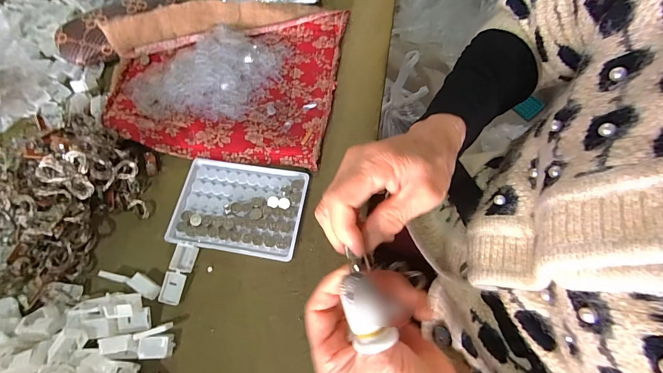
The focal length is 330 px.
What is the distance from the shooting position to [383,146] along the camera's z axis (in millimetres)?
221

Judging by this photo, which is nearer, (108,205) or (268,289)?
(268,289)

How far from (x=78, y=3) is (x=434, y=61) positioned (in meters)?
1.205

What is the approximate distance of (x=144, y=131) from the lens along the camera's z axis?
36.2cm

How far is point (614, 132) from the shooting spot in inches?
7.14

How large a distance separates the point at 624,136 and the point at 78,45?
52.8 centimetres

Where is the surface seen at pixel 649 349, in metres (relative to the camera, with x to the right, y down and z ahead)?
(0.148, 0.076, 0.154)

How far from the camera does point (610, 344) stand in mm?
169

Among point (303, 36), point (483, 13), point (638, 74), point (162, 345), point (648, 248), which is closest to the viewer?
point (648, 248)

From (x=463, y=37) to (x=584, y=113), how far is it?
3.731ft

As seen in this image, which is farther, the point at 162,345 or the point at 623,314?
the point at 162,345

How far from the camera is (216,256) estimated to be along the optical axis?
1.049ft

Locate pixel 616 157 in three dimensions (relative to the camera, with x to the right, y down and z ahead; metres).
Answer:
(0.149, -0.015, 0.172)

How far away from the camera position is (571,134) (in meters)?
0.204

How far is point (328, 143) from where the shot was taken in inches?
14.53

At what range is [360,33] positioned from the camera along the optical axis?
0.441m

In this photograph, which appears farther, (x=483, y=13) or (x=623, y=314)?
(x=483, y=13)

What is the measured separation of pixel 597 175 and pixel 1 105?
57.8cm

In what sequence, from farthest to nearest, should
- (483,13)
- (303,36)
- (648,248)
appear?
1. (483,13)
2. (303,36)
3. (648,248)

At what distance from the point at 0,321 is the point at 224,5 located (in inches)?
15.81

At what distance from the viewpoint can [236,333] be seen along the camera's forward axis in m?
0.297

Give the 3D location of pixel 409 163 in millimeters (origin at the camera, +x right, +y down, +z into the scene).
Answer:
(52, -15, 218)

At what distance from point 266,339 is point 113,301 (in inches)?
5.49
